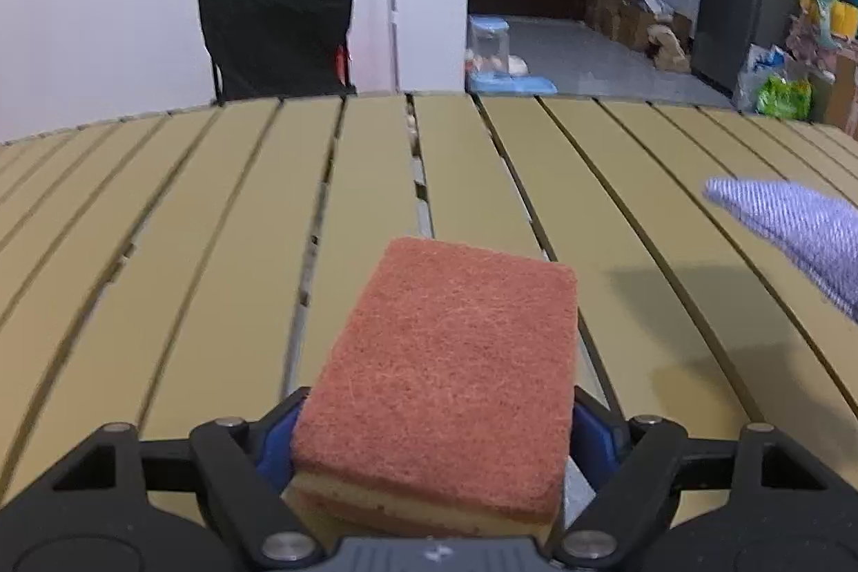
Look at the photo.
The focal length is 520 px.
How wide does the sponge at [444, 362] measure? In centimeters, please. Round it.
6 centimeters.
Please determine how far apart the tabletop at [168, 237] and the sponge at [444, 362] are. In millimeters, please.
216 millimeters.
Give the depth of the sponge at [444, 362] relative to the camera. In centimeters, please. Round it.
13 centimeters.
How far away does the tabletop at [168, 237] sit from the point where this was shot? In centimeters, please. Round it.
27 centimeters.
